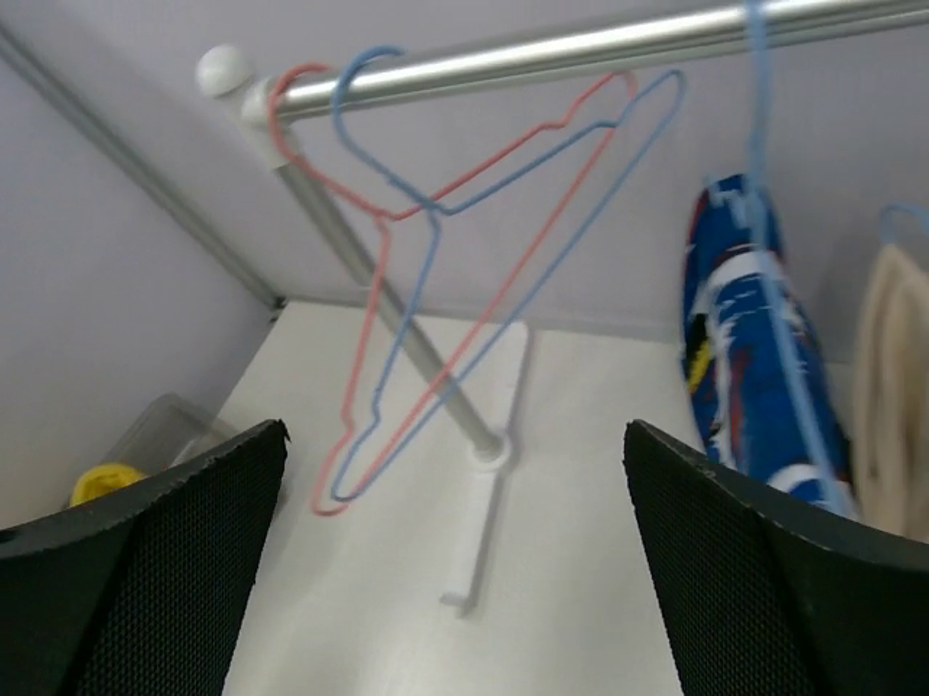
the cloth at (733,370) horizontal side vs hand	Right
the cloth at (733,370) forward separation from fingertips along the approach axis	6 inches
